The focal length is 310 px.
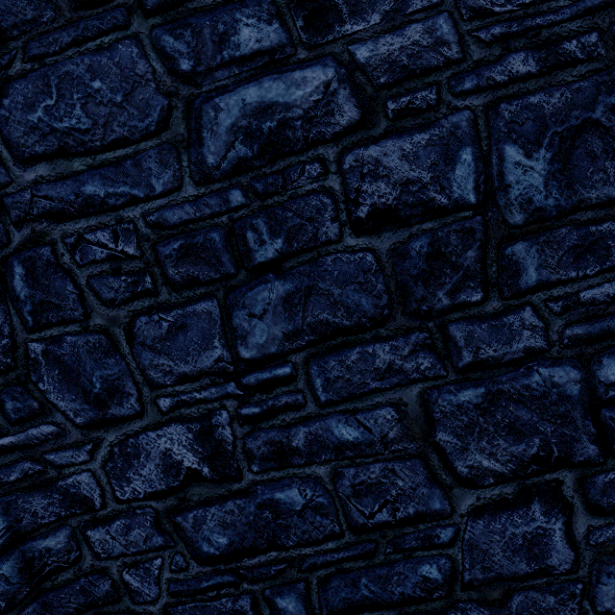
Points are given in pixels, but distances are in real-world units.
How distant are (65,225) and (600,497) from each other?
4290 millimetres

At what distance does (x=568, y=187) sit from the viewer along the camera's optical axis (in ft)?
6.41

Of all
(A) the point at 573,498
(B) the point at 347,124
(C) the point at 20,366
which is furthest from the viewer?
(C) the point at 20,366

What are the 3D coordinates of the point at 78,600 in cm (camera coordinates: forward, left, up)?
(257, 192, -245)

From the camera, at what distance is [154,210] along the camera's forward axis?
2.15 m

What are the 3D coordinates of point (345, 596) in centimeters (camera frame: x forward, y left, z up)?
(244, -30, -229)

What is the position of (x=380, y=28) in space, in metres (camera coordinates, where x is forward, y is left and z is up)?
(1.91, -0.45, 1.73)

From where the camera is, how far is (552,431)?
2160mm

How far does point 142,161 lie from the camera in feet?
6.93

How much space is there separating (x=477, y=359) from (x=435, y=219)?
1.00m

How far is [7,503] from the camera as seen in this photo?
2.41 meters

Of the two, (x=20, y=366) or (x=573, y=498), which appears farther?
(x=20, y=366)

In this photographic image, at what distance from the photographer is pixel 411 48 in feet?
6.28

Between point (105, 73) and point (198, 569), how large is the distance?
12.3 ft

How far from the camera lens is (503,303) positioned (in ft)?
6.79

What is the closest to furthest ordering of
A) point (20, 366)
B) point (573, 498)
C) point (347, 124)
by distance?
point (347, 124) < point (573, 498) < point (20, 366)

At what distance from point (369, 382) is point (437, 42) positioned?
2.23 m

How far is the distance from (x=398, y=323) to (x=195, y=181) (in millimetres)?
1703

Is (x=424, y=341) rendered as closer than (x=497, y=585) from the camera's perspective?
Yes

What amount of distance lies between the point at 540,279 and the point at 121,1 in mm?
3280

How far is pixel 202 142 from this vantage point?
2.07m

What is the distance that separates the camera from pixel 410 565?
2365mm
